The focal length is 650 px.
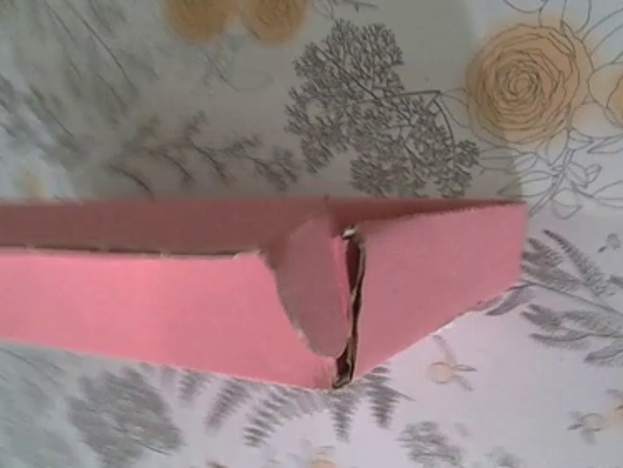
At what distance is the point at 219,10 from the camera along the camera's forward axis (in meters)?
0.281

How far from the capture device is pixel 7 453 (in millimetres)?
363

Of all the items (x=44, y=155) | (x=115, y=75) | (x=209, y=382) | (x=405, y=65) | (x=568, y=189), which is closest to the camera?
(x=568, y=189)

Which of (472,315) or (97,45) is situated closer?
(472,315)

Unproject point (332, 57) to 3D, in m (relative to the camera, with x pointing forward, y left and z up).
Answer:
(0.255, -0.008, 0.068)

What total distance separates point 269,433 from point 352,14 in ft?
0.567

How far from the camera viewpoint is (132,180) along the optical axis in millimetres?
308

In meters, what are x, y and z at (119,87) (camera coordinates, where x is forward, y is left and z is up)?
(0.311, 0.092, 0.070)

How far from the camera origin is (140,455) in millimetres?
310

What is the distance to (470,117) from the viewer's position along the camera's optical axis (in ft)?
0.750

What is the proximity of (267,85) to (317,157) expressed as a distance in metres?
0.038

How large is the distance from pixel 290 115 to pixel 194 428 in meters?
0.147

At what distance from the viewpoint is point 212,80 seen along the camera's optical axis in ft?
0.930

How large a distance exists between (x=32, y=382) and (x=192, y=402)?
114 mm

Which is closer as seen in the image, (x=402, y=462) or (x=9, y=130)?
(x=402, y=462)

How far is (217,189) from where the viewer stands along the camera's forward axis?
11.18 inches

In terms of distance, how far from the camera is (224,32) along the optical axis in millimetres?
280
